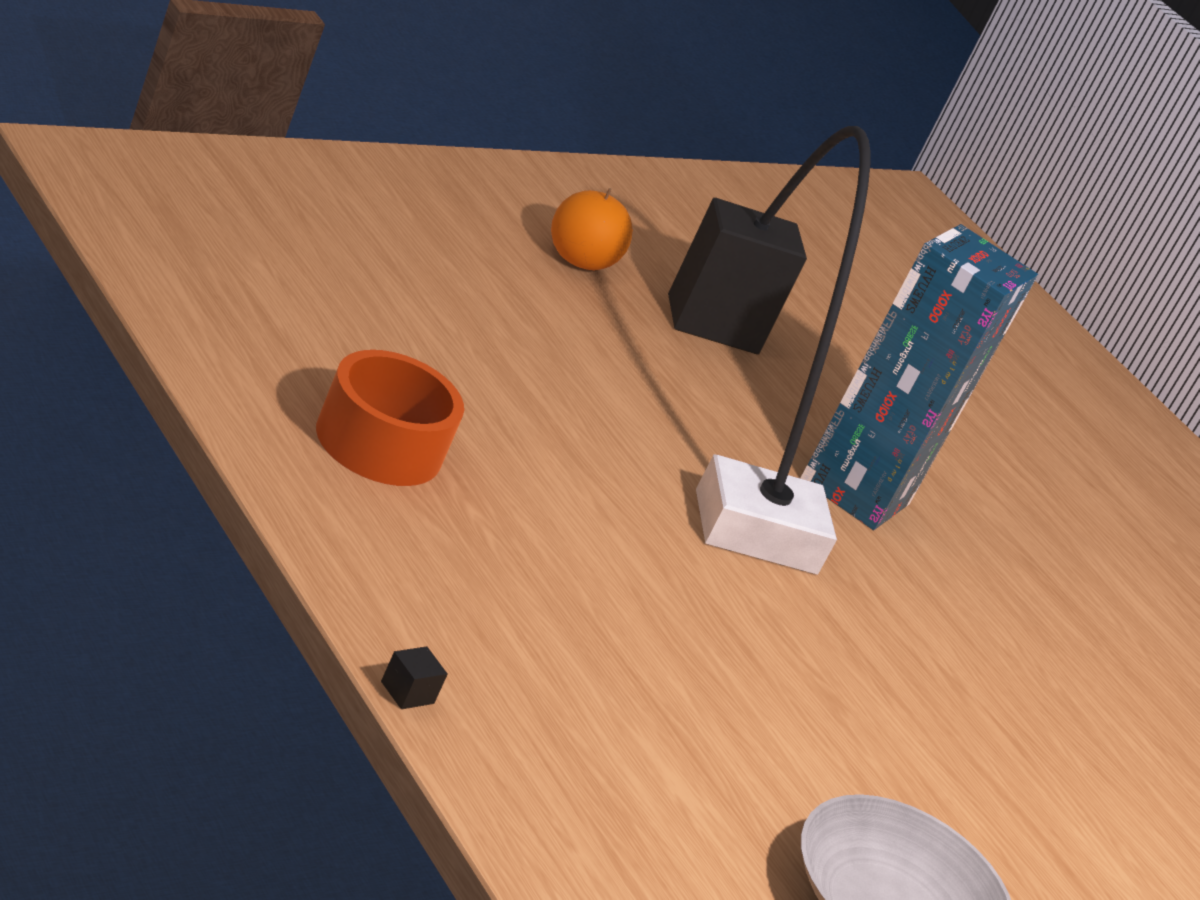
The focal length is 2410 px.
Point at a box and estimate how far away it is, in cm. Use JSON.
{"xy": [918, 374], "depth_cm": 177.9}
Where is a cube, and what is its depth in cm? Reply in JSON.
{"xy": [414, 677], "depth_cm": 144.4}
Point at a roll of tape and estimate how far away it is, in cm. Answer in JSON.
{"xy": [381, 435], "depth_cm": 162.0}
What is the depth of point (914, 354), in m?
1.776
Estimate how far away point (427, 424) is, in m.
1.631
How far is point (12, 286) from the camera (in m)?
3.247
